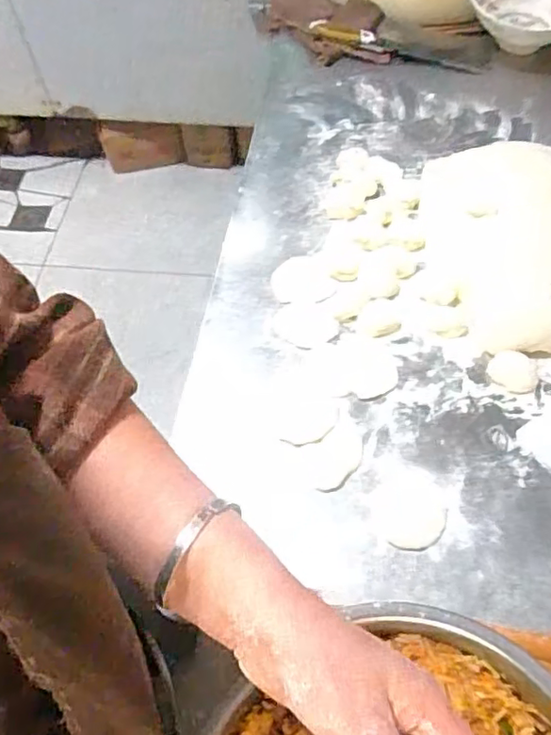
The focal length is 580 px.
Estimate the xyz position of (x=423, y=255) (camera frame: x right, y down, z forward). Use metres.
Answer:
(0.187, -0.141, 0.735)

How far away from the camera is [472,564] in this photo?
53.6cm

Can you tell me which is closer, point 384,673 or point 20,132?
point 384,673

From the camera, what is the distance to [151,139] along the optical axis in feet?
6.47

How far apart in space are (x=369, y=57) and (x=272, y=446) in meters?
0.73

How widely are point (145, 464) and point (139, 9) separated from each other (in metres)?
1.68

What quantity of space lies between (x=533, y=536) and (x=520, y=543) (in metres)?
0.02

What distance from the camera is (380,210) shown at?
0.78m

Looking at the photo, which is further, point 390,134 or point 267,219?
point 390,134

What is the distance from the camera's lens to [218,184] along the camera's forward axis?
1978 millimetres

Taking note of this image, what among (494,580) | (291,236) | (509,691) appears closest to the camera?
(509,691)

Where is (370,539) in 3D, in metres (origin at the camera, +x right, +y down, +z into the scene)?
(0.092, 0.165, 0.554)

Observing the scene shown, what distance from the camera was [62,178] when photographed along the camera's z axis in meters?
2.09

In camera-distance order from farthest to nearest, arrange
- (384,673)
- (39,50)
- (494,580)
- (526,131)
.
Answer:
(39,50)
(526,131)
(494,580)
(384,673)

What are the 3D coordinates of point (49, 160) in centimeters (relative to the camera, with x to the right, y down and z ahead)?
(-78.7, -72.1, 210.1)

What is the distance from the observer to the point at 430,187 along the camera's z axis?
78.1cm

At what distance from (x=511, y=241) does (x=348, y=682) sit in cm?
57.5

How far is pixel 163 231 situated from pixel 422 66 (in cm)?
111.5

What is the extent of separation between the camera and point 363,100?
920 mm

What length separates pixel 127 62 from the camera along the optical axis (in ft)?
5.70

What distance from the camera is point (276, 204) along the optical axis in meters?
0.81

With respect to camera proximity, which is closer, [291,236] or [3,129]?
[291,236]

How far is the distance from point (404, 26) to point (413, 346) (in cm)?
67.5
